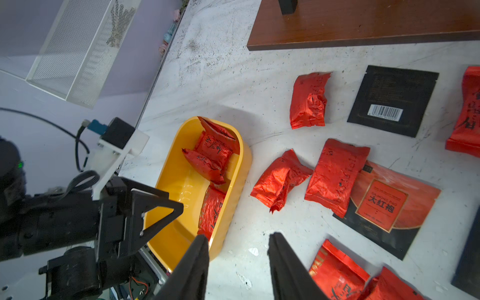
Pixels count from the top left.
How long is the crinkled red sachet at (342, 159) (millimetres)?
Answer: 90 mm.
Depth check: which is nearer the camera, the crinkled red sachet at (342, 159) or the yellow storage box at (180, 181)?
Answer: The crinkled red sachet.
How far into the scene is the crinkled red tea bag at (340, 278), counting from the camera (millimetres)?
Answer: 209 mm.
